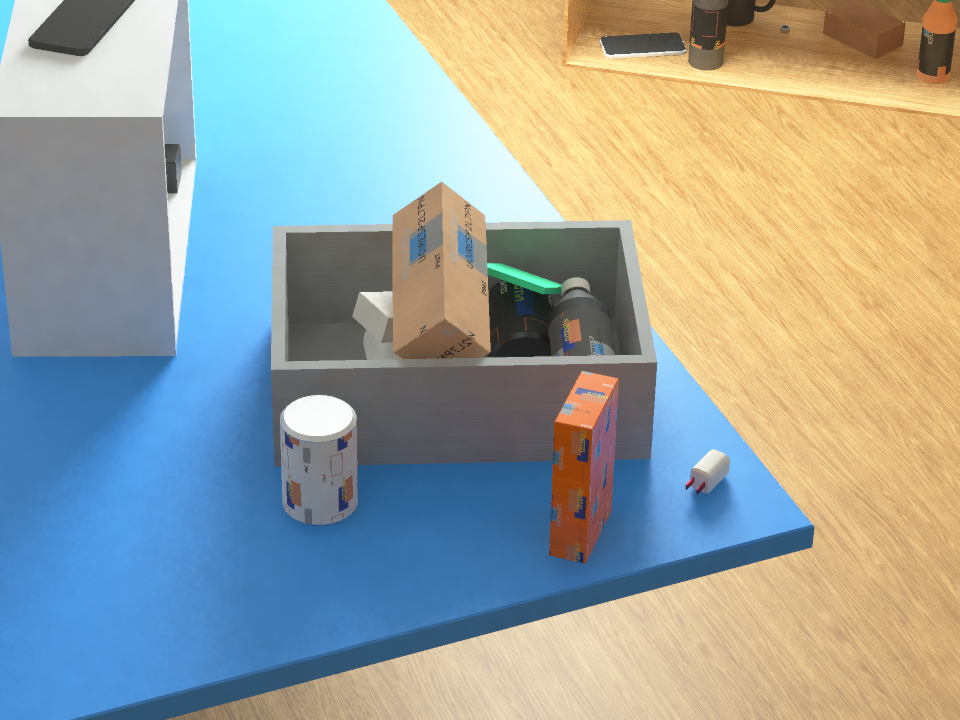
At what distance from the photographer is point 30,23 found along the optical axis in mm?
2881

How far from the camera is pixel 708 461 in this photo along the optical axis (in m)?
2.72

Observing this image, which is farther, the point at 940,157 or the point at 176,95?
the point at 940,157

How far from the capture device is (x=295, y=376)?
268.2 centimetres

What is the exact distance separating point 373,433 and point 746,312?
1.43 m

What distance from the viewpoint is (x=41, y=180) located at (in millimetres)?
2767

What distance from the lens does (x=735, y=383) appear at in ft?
12.83

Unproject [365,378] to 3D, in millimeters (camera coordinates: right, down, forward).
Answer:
(-113, 18, 2688)

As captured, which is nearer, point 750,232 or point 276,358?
point 276,358

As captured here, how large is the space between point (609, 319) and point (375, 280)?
274mm

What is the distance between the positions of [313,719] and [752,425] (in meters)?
0.84

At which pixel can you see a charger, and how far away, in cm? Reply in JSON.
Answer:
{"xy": [709, 471], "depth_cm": 270.8}

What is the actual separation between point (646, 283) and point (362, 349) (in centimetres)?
126.8

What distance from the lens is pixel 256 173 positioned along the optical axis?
3199 millimetres

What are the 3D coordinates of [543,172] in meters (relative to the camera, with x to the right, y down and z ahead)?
(0.101, -0.299, 4.368)

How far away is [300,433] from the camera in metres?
2.61

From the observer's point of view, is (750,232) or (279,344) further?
(750,232)

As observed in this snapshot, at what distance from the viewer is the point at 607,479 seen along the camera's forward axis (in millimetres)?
2646
